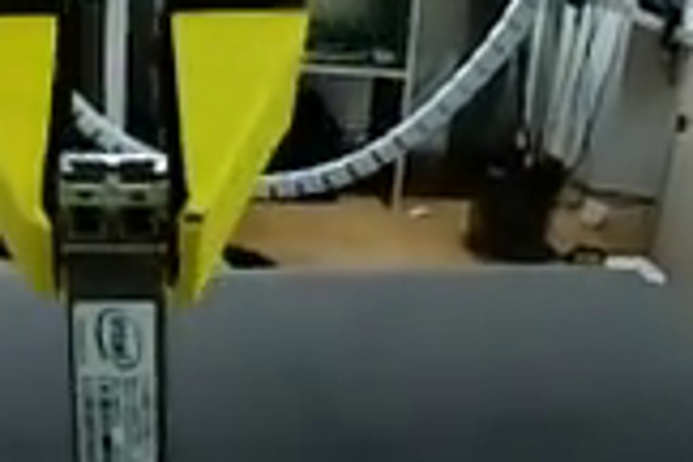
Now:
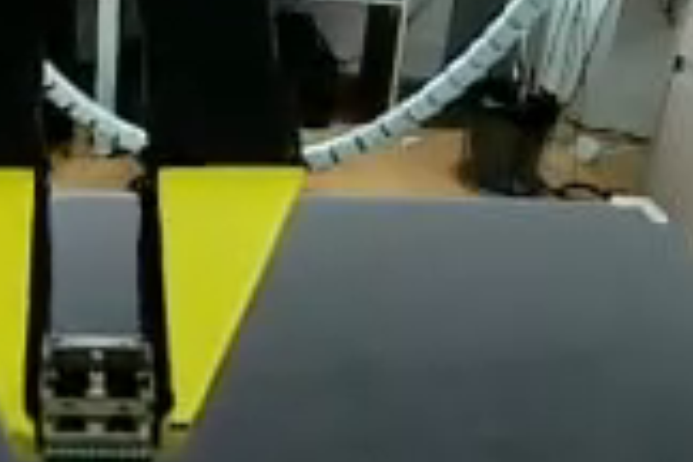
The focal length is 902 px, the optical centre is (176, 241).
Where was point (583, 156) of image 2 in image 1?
[591, 219]
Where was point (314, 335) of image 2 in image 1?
[306, 400]
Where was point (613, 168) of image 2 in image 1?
[621, 231]
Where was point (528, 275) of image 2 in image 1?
[521, 336]
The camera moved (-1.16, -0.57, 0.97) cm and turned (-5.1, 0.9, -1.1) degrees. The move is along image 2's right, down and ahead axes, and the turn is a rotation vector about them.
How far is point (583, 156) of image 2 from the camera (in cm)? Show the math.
In image 1: (591, 219)
Lens distortion: too large to triangulate
Depth by eye ~ 250.8 cm
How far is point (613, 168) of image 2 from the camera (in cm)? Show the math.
In image 1: (621, 231)
Lens distortion: too large to triangulate
Depth by eye ~ 246.9 cm
